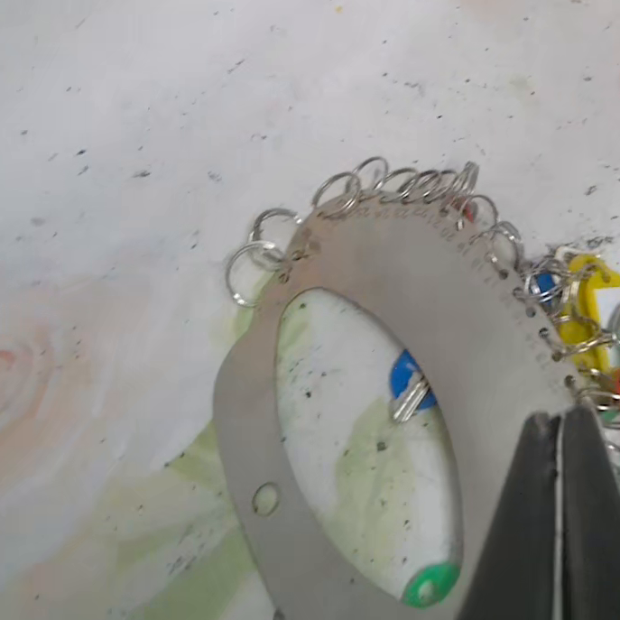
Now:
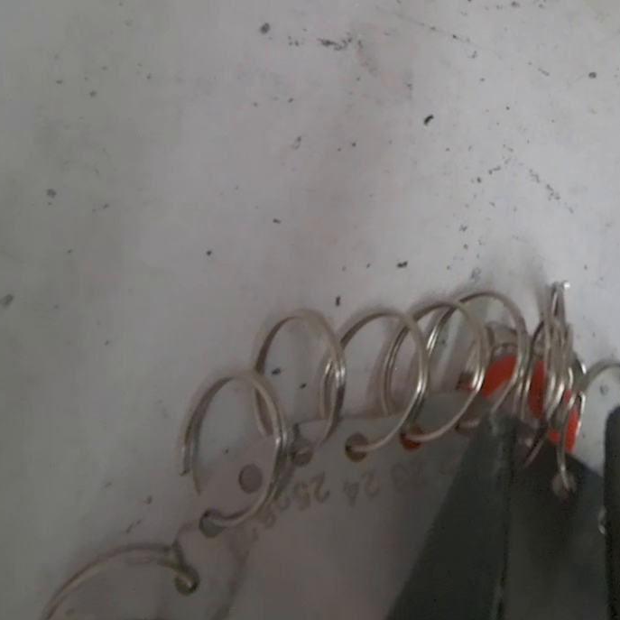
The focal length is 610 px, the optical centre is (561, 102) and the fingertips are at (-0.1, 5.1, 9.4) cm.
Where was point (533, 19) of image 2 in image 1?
[491, 93]
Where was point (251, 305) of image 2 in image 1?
[355, 158]
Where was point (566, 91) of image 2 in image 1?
[497, 119]
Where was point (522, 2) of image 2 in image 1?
[488, 86]
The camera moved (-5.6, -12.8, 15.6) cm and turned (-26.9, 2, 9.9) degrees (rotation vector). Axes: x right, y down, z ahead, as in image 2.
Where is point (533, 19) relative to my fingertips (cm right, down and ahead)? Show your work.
Same point in image 1: (491, 93)
Lens distortion: small
Without the rotation = (491, 93) rotated by (26.9, -2, -9.9) degrees = (431, -201)
Disparity in y = -201 - 19 = -220 px
Pixels from centre = -201 - 102 = -303 px
Depth = (focal length * move down - pixels from centre * move ahead) / disparity = (610 * (-12.8) - (-303) * 15.6) / (-220) = (-7808 - (-4726.8)) / (-220) = -3081.2 / (-220) = 14.0 cm
Right of the camera = (x - centre x) * depth / focal length = (533 - 561) * 14.0 / 610 = -0.6 cm
Down from the camera = (y - centre y) * depth / focal length = (19 - 102) * 14.0 / 610 = -1.9 cm
Offset = (right, down, depth) - fingertips = (-0.6, -1.9, 14.0) - (-0.1, 5.1, 9.4) = (-0.5, -7.0, 4.6) cm
Would the fingertips close on that exact spot? no
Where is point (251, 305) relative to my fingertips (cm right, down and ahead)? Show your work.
Same point in image 1: (355, 158)
Lens distortion: small
Without the rotation = (355, 158) rotated by (26.9, -2, -9.9) degrees = (306, -99)
Disparity in y = -99 - 305 = -404 px
Pixels from centre = -99 - 102 = -201 px
Depth = (focal length * move down - pixels from centre * move ahead) / disparity = (610 * (-12.8) - (-201) * 15.6) / (-404) = (-7808 - (-3135.6)) / (-404) = -4672.4 / (-404) = 11.6 cm
Right of the camera: about -5.9 cm
Down from the camera: about 3.6 cm
Offset = (right, down, depth) - fingertips = (-5.9, 3.6, 11.6) - (-0.1, 5.1, 9.4) = (-5.8, -1.5, 2.2) cm
Would the fingertips close on that exact spot? no
